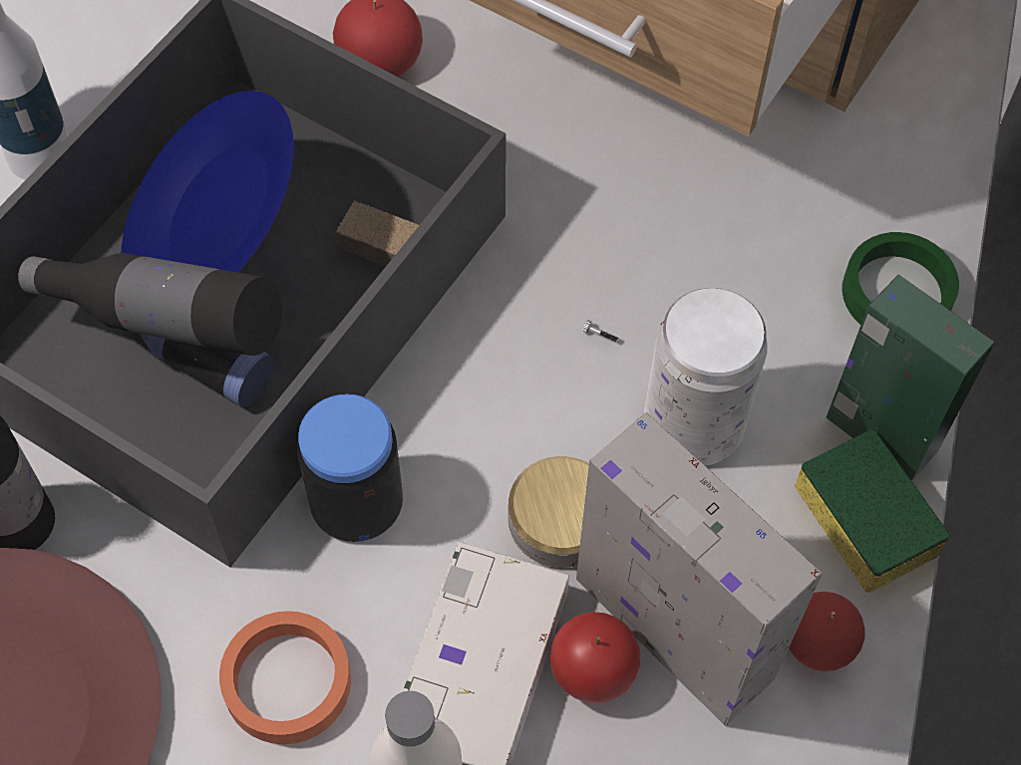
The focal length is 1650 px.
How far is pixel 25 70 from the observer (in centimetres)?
136.6

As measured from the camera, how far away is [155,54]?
1399mm

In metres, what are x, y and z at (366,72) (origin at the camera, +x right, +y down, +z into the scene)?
(-0.122, -0.262, 1.395)

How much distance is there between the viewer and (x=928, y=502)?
1.334m

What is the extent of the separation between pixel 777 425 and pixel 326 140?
1.587 feet

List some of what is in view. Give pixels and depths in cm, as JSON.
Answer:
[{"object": "jar", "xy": [350, 467], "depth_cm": 121.1}, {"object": "bolt", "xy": [598, 331], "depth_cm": 140.0}]

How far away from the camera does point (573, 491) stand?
4.256 ft

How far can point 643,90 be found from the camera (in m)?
1.536

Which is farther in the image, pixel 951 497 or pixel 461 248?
pixel 951 497

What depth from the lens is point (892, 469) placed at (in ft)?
4.274

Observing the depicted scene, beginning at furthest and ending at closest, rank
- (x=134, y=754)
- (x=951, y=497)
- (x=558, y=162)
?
(x=951, y=497) → (x=558, y=162) → (x=134, y=754)

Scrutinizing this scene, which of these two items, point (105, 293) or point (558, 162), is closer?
point (105, 293)

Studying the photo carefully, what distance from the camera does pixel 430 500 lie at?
1.331 meters

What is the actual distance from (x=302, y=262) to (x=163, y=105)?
185 mm

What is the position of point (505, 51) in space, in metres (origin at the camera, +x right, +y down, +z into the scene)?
(-0.005, -0.313, 1.558)

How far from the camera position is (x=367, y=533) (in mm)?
1297

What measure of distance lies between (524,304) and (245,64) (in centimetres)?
34.6
